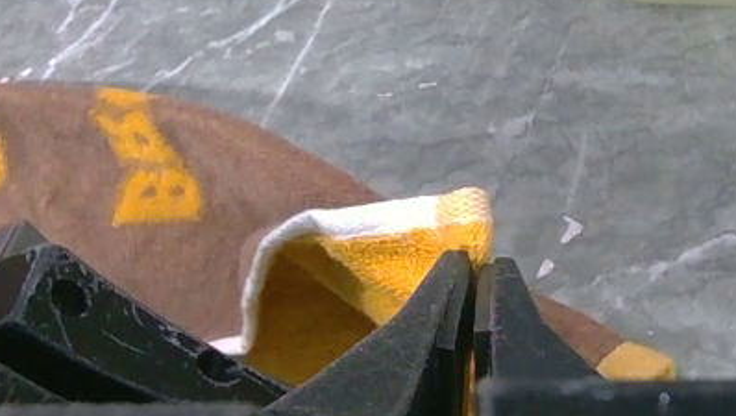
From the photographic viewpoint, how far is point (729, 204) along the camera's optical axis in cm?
25.2

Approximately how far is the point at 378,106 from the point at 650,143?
0.104 m

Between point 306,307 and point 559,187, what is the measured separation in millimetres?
115

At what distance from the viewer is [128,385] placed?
159 mm

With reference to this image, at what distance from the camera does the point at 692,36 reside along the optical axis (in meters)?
0.272

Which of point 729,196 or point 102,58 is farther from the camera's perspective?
point 102,58

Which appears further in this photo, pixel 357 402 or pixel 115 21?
pixel 115 21

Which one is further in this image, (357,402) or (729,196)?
(729,196)

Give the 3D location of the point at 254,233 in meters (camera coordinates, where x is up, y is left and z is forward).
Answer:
(-0.009, 0.041, 0.313)

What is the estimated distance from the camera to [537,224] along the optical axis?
0.274 metres

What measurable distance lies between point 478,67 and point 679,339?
0.405 feet

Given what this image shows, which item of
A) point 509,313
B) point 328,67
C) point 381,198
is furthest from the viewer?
point 328,67

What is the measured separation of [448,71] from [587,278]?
0.313 ft

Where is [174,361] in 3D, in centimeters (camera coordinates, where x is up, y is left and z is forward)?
(-3.0, 3.7, 16.9)

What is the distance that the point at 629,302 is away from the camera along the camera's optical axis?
0.256 m

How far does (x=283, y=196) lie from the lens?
31.1 cm

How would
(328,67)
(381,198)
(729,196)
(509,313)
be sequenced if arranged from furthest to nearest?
(328,67), (381,198), (729,196), (509,313)

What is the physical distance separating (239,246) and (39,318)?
0.527 ft

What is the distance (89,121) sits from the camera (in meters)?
0.349

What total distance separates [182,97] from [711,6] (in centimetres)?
21.2

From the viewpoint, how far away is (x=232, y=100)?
33.4 cm

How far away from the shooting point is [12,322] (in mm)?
150

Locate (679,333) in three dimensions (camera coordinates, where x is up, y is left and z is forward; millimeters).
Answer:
(-41, -100, 248)
